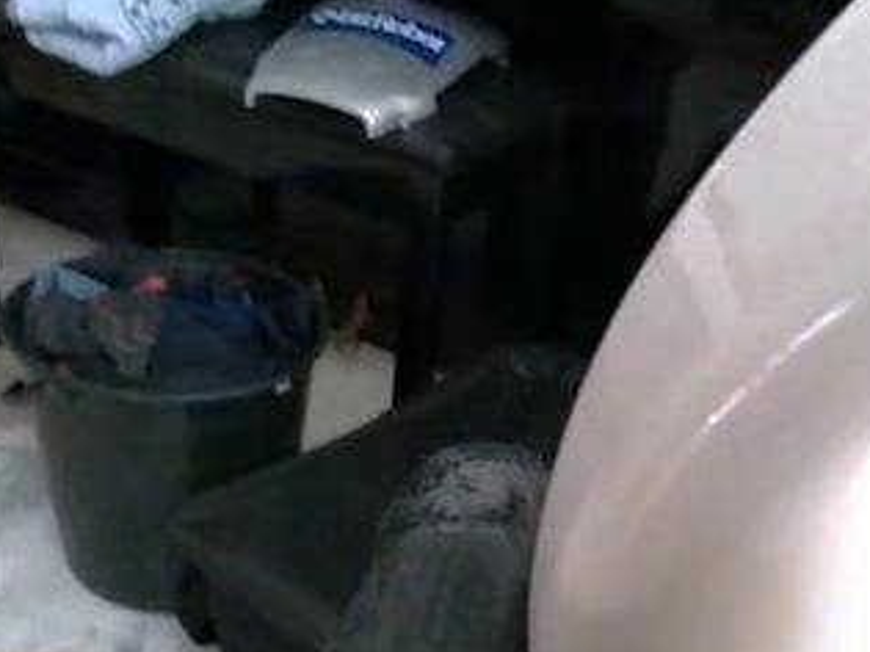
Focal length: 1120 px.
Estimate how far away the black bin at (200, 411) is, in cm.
96.7
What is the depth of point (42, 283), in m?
0.985
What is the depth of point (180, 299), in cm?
97.8
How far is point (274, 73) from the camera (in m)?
0.938
